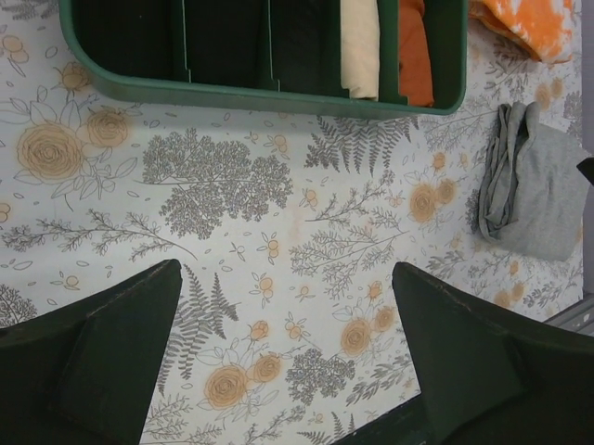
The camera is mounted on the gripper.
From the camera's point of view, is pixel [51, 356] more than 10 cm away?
no
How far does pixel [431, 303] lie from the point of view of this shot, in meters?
0.111 m
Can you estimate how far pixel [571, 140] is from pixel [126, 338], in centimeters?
62.3 cm
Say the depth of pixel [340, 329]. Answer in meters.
0.383 m
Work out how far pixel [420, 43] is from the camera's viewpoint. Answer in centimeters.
32.6 cm
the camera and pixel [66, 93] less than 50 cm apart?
yes
